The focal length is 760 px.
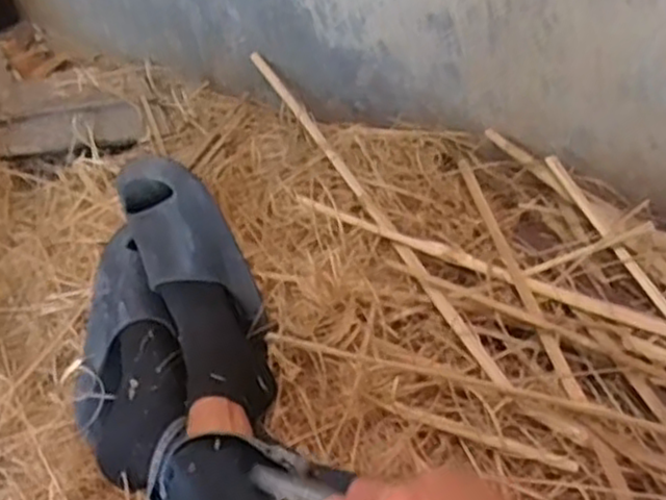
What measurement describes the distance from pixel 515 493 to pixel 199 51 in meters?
0.957

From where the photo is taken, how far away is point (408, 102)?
1.163 meters

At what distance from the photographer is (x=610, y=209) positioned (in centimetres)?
103.8

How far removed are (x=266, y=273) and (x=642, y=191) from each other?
1.705ft

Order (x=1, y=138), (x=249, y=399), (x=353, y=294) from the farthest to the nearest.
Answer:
(x=1, y=138) > (x=353, y=294) > (x=249, y=399)

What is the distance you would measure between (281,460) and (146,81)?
952 millimetres

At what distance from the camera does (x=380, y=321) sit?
0.948m

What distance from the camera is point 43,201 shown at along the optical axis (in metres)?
1.233

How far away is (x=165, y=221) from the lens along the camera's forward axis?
85.6cm

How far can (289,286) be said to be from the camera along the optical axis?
934 millimetres

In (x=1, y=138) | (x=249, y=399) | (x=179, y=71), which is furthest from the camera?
(x=179, y=71)

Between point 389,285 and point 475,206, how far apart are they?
7.35 inches

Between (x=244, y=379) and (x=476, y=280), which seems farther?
(x=476, y=280)

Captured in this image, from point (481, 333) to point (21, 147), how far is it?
2.677ft

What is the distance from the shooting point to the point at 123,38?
4.978 feet

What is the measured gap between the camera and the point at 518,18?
3.208 feet

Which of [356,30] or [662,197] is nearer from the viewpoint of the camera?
[662,197]

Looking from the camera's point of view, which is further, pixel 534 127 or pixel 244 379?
pixel 534 127

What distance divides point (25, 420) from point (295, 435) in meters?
0.340

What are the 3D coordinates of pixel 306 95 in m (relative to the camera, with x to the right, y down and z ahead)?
(-0.045, -0.264, 1.297)

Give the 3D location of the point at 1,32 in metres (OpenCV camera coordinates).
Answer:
(-0.696, -0.455, 1.583)

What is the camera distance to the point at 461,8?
1.021 meters

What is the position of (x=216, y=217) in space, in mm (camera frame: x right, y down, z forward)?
(-135, -38, 879)
